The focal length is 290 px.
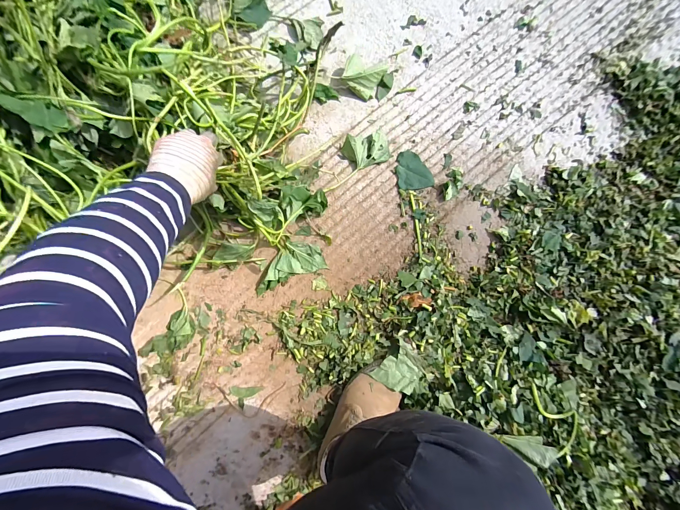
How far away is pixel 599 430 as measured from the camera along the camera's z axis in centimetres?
59.5

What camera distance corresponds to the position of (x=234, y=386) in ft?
1.983

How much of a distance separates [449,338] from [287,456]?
1.350 ft

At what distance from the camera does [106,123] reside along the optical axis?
1.669ft

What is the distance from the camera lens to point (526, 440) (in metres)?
0.553

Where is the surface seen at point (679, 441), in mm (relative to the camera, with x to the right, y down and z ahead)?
(686, 377, 593)

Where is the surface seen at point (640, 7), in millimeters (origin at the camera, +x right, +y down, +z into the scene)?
(710, -584, 693)

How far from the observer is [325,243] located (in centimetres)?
64.0

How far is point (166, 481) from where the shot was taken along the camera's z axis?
148 millimetres

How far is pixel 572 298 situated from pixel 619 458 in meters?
0.331

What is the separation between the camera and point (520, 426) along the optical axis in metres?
0.570

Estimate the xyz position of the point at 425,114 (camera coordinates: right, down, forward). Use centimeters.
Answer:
(19.4, -32.1, 66.9)

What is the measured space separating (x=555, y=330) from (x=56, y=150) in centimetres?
96.9

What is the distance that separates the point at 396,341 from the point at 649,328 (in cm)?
48.6

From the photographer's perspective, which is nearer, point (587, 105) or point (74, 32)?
point (74, 32)

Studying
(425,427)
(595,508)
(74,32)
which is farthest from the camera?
(595,508)

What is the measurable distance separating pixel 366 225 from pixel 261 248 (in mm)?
231

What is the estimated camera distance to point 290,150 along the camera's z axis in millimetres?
647

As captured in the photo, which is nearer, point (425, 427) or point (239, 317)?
point (425, 427)

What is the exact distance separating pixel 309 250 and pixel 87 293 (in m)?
0.436

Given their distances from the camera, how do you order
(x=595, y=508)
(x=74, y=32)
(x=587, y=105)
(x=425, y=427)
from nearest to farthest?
(x=425, y=427) < (x=74, y=32) < (x=595, y=508) < (x=587, y=105)

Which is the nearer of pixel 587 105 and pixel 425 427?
pixel 425 427

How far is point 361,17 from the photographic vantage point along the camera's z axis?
2.230 feet
